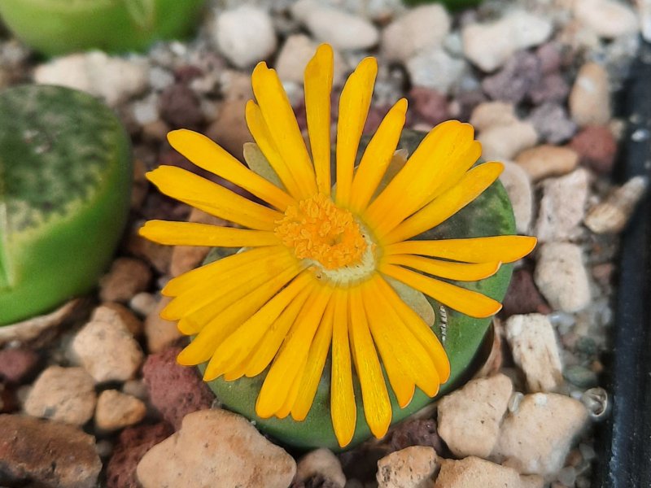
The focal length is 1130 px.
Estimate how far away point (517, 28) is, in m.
0.12
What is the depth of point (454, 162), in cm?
8.4
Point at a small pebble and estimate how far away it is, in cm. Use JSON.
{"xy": [504, 38], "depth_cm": 11.8}
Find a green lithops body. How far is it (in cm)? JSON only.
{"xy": [443, 326], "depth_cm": 8.9}
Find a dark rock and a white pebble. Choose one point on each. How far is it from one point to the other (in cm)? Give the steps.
Dark rock: pixel (175, 386), depth: about 9.5 cm
White pebble: pixel (97, 75), depth: about 11.8 cm
Offset in the image plane: about 3.2 cm
Depth offset = 11.8 - 9.5 = 2.3 cm
Total distance = sqrt(offset in the image plane^2 + depth offset^2) = sqrt(3.2^2 + 2.3^2) = 3.9 cm
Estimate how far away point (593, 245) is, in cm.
10.6
